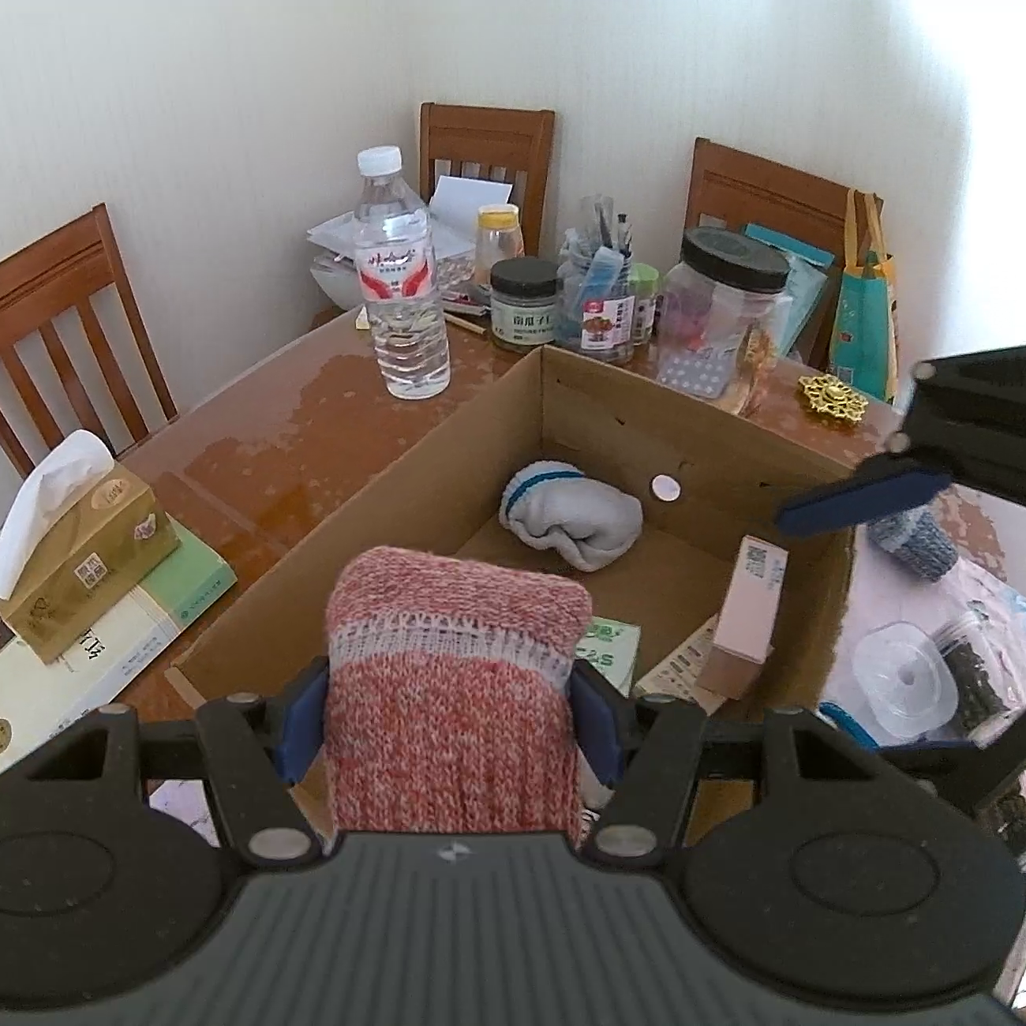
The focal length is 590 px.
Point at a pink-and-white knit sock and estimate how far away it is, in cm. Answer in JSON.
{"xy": [448, 732], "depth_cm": 12.3}
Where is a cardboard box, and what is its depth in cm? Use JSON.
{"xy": [746, 621], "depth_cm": 26.3}
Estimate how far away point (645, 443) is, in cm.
35.7
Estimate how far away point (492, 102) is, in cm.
111.9
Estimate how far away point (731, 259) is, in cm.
37.5
